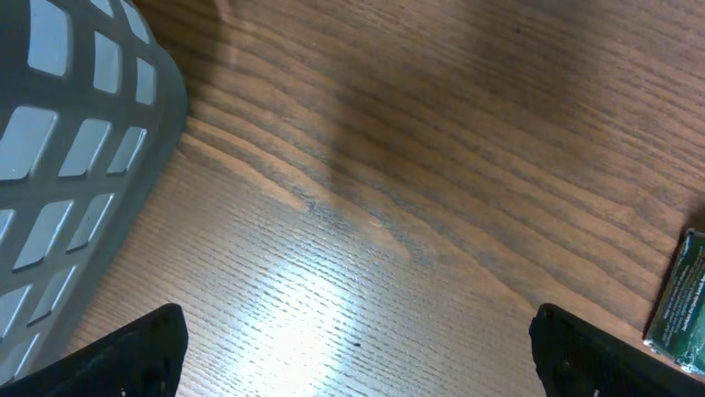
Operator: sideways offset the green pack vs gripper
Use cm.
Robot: Roughly 15.5 cm right.
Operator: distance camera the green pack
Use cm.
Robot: About 17.1 cm.
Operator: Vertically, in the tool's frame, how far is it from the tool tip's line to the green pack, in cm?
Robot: 6.4 cm down in the wrist view.
